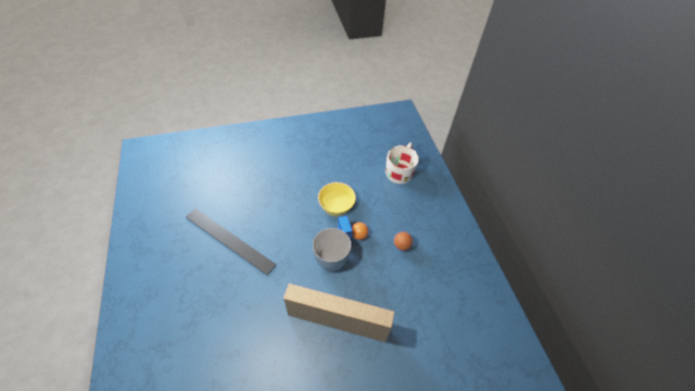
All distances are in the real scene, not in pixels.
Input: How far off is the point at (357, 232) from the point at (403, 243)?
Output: 11cm.
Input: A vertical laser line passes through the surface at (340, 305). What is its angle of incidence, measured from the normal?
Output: 0 degrees.
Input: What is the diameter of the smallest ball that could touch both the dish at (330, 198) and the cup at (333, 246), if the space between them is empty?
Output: 7cm.
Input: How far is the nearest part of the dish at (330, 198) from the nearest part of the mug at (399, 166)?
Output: 12cm.
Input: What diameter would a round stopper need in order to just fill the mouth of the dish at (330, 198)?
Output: 9cm.
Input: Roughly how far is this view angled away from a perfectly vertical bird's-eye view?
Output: 37 degrees.
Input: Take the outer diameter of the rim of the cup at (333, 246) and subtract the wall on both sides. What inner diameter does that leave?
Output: 8cm.
